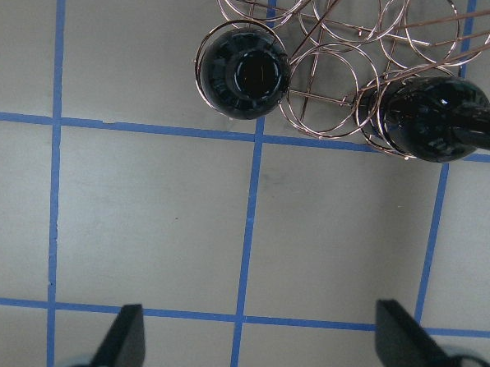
* **lateral gap to the bottle located at <244, 75>:** 0.4 cm to the left
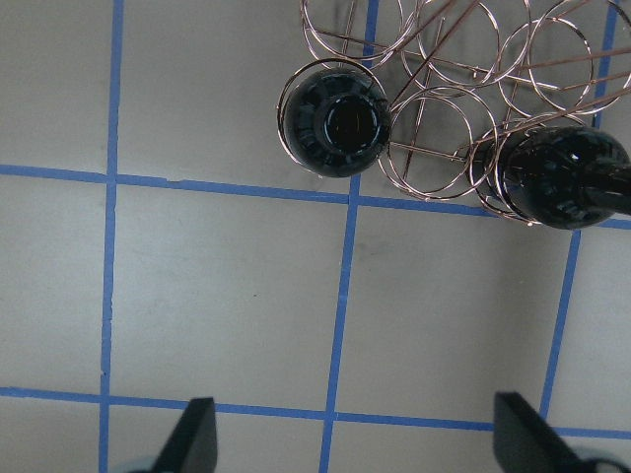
* **lateral gap to the bottle located at <336, 127>:** 0.4 cm to the left
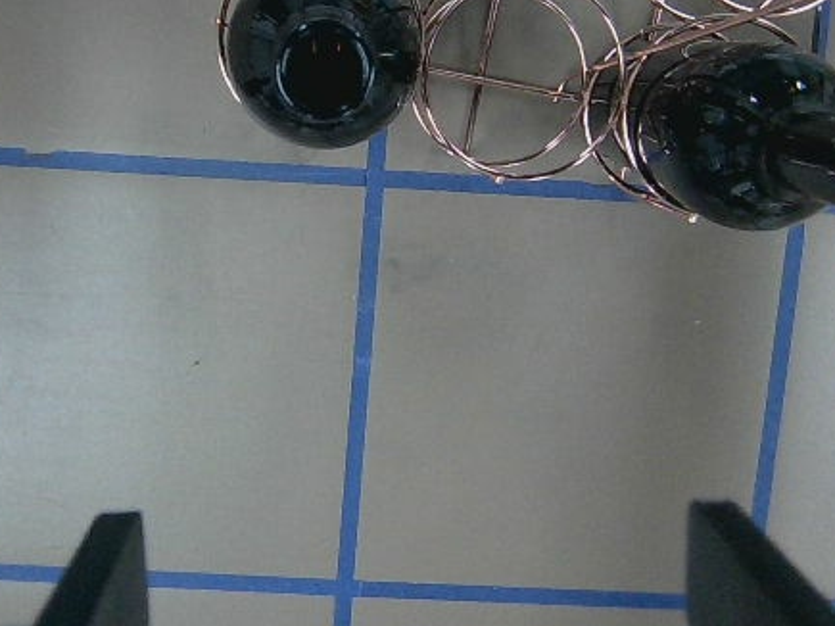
* **lateral gap to the bottle located at <325, 29>:** 1.7 cm to the left
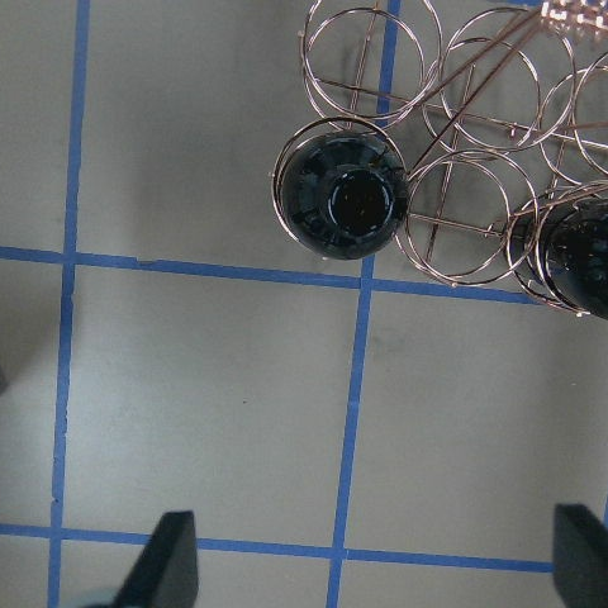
* **lateral gap to the bottle located at <345, 186>:** 0.5 cm to the left
